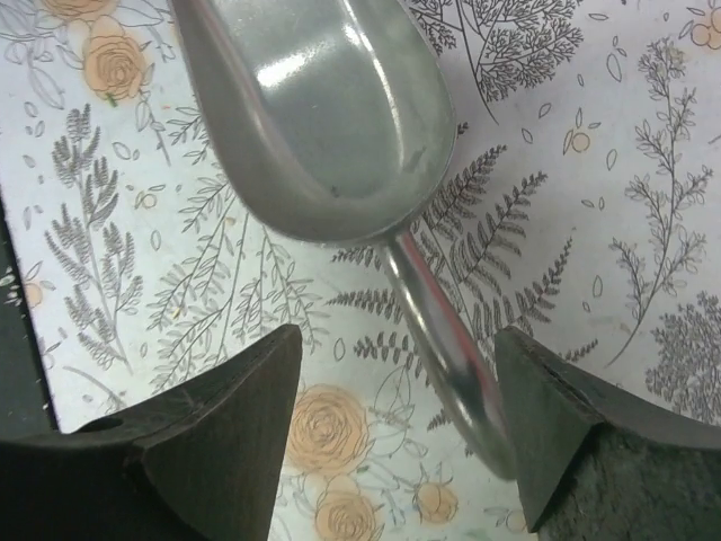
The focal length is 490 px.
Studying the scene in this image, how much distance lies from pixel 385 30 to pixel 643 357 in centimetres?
16.9

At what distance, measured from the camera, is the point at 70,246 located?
21.6cm

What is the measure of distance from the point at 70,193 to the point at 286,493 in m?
0.16

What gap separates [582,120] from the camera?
18.8 centimetres

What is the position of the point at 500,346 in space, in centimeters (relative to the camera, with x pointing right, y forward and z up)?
(4.1, 13.9, -2.2)

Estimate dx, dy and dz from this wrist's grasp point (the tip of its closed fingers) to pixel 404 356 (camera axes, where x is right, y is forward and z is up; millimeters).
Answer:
(7, 53, -16)

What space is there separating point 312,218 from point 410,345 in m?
0.07

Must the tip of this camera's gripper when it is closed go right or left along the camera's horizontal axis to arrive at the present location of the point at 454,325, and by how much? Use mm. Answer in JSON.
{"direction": "right", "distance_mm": 21}

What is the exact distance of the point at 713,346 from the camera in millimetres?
186

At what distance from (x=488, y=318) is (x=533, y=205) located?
49 millimetres

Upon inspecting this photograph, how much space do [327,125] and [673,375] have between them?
17.4 centimetres

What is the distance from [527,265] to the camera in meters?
0.19

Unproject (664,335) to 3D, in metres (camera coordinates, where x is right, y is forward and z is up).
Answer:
(0.124, 0.188, -0.026)

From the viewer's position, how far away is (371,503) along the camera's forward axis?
0.677 ft

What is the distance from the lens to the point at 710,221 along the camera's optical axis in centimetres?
18.4

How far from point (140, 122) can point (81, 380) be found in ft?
0.37

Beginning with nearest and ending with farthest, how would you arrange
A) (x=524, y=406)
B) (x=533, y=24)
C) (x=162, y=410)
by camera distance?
(x=162, y=410), (x=524, y=406), (x=533, y=24)

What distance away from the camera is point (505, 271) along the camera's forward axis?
0.20 metres

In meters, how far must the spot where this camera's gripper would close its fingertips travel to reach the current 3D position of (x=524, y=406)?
0.05

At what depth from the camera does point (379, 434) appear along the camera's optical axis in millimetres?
204

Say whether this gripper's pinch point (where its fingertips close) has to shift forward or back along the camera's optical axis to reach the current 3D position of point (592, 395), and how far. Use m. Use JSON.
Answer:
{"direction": "back", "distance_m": 0.062}

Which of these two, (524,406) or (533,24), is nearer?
(524,406)

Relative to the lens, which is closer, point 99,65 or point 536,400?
point 536,400

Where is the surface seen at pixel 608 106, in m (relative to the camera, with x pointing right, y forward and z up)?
(0.099, 0.186, 0.065)

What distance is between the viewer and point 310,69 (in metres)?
0.20

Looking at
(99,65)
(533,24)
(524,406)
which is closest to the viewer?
(524,406)

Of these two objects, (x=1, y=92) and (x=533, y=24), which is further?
(x=1, y=92)
